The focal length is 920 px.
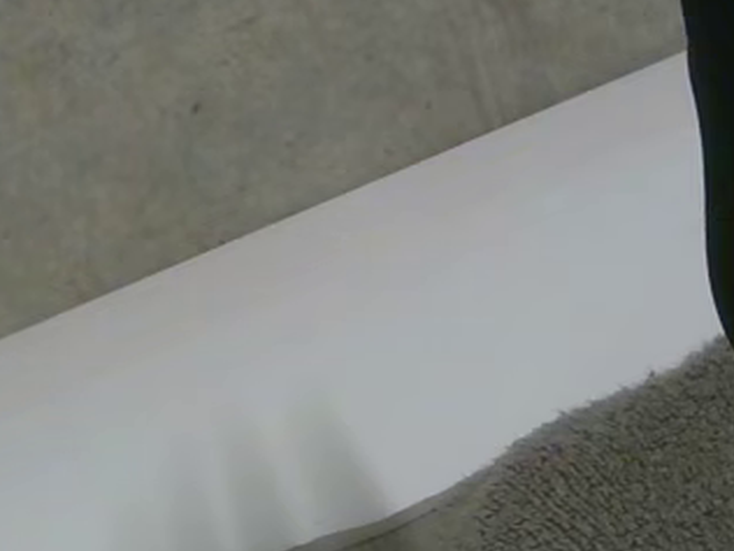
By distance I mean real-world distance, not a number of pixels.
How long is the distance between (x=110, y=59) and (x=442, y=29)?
0.24 meters

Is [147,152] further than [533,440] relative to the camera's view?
Yes

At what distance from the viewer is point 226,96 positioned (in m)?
0.64

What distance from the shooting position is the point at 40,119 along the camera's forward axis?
612mm

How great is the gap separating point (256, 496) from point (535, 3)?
1.573 ft

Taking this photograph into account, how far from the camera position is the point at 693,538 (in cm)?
24.4

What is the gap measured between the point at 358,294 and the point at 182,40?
25.9cm

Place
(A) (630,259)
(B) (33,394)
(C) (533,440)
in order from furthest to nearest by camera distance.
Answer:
1. (B) (33,394)
2. (A) (630,259)
3. (C) (533,440)

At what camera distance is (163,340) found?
1.693ft

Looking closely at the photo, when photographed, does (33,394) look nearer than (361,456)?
No

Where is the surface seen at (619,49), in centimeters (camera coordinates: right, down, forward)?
(19.8, -17.8, 70.9)

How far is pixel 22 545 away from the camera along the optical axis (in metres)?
0.36

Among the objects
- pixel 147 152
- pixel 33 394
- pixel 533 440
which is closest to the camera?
pixel 533 440

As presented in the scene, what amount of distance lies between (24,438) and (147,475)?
115mm

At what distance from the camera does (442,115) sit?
688 millimetres

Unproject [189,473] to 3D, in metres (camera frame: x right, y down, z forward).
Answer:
(-0.071, 0.078, 0.366)

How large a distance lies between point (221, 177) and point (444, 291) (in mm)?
272

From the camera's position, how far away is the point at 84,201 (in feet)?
2.08

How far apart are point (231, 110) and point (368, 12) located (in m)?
0.12

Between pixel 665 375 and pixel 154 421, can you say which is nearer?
pixel 665 375

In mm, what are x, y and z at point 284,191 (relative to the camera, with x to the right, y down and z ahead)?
(-61, -62, 671)

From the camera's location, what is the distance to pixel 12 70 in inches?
23.57

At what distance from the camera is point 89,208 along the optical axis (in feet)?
2.09
